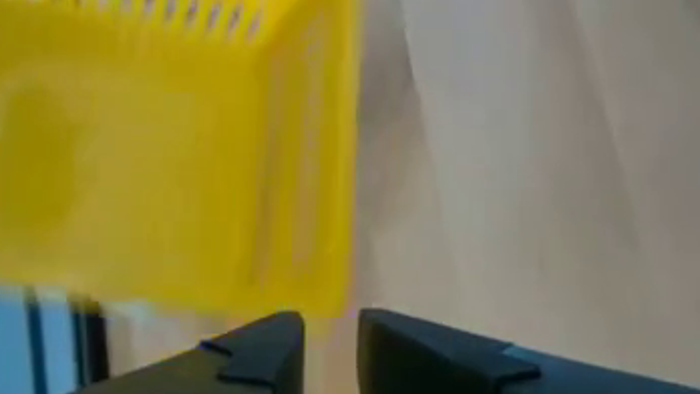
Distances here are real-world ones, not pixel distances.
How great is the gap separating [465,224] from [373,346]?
30.1 centimetres

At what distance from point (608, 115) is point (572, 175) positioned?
0.118 ft

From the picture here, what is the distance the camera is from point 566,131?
37.2 centimetres

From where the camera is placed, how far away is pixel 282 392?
0.072 meters

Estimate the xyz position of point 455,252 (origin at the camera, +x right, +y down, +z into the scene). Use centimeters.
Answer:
(6.0, 3.3, 38.8)

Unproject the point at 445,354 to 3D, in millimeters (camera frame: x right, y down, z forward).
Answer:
(11, 19, 79)

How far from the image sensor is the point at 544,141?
1.238 ft

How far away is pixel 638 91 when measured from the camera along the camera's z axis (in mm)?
359

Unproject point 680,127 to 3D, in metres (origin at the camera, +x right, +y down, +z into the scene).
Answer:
(0.162, -0.034, 0.346)

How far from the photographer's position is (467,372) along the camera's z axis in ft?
0.237

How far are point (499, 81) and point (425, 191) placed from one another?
0.251 ft

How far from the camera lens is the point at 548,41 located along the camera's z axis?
1.274 feet

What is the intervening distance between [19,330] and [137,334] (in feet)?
4.600

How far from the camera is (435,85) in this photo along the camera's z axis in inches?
16.41

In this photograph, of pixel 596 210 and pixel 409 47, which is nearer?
pixel 596 210

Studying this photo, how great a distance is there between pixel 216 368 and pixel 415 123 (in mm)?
354

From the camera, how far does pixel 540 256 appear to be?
365 mm

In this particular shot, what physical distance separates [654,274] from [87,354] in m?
0.402

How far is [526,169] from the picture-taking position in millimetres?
379

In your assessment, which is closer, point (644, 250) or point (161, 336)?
point (644, 250)
